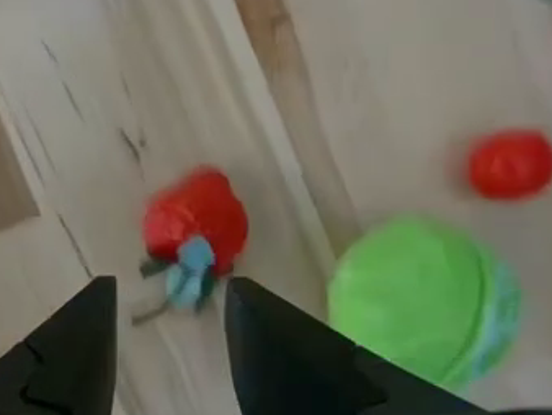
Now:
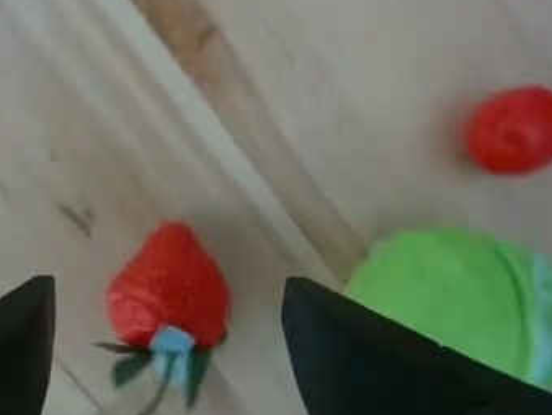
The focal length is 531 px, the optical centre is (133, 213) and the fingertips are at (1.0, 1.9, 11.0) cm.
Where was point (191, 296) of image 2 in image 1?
[218, 223]
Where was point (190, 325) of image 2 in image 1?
[214, 244]
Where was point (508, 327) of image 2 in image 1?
[467, 308]
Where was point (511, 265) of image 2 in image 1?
[481, 261]
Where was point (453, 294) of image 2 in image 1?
[429, 275]
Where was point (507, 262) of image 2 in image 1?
[478, 257]
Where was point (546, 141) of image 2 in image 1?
[531, 176]
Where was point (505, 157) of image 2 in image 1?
[495, 182]
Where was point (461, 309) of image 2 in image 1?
[433, 287]
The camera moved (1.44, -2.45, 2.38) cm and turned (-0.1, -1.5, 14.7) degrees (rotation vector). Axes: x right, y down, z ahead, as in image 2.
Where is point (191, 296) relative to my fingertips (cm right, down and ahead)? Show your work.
Same point in image 1: (218, 223)
Lens distortion: small
With the camera's turn undone = (218, 223) rotated by (0.1, 1.5, -14.7) degrees = (232, 198)
Shift in y = 198 - 296 = -98 px
Pixels from centre = 198 - 213 = -15 px
Depth = (focal length * move down - pixels from centre * move ahead) / shift = (531 * (-2.45) - (-15) * 2.38) / (-98) = (-1300.95 - (-35.7)) / (-98) = -1265.25 / (-98) = 12.9 cm
Right of the camera = (x - centre x) * depth / focal length = (191 - 133) * 12.9 / 531 = 1.4 cm
Down from the camera = (y - centre y) * depth / focal length = (296 - 213) * 12.9 / 531 = 2.0 cm
Offset = (right, down, depth) - fingertips = (1.4, 2.0, 12.9) - (1.0, 1.9, 11.0) = (0.4, 0.1, 1.9) cm
Between the fingers? no
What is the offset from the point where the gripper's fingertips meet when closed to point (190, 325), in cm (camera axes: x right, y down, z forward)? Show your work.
Same point in image 1: (214, 244)
Lens distortion: small
With the camera's turn undone = (214, 244) rotated by (0.1, 1.5, -14.7) degrees = (233, 220)
Shift in y = 220 - 325 = -105 px
Pixels from centre = 220 - 213 = 7 px
Depth = (focal length * move down - pixels from centre * move ahead) / shift = (531 * (-2.45) - 7 * 2.38) / (-105) = (-1300.95 - 16.66) / (-105) = -1317.61 / (-105) = 12.5 cm
Right of the camera = (x - centre x) * depth / focal length = (190 - 133) * 12.5 / 531 = 1.3 cm
Down from the camera = (y - centre y) * depth / focal length = (325 - 213) * 12.5 / 531 = 2.6 cm
Offset = (right, down, depth) - fingertips = (1.3, 2.6, 12.5) - (1.0, 1.9, 11.0) = (0.3, 0.7, 1.5) cm
Between the fingers? maybe
